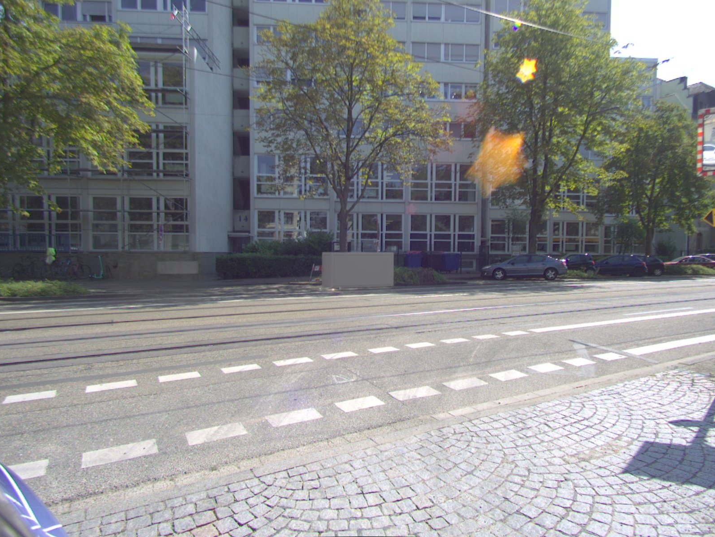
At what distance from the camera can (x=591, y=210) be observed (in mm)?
33033

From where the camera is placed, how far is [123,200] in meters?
23.8

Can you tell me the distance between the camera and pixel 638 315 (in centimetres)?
1009

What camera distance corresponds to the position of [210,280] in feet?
72.9

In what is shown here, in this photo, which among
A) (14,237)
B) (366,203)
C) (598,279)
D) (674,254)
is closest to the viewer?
(14,237)

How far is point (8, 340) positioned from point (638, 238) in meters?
45.8

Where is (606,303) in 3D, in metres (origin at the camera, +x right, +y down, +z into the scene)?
(7.11, 0.98, 12.55)

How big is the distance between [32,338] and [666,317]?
12.4m

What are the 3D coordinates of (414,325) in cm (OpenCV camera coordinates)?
(109, 104, 846)

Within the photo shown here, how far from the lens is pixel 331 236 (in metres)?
28.5

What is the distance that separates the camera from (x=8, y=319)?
29.6 ft

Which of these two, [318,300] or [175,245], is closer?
[318,300]

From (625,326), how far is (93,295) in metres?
14.1

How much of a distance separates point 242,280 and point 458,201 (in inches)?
705

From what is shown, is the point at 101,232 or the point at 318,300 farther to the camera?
the point at 101,232

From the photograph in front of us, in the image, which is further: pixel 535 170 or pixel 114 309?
pixel 535 170

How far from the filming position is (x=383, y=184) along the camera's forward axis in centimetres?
3285

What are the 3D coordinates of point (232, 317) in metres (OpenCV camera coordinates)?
(-2.55, 0.98, 9.17)

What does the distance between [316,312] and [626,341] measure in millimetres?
6114

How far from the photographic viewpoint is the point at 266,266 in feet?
76.8

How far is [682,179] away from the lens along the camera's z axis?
30788 mm

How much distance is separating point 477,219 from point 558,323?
2517 cm

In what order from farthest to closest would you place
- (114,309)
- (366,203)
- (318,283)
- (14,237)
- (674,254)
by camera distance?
(674,254), (366,203), (14,237), (318,283), (114,309)
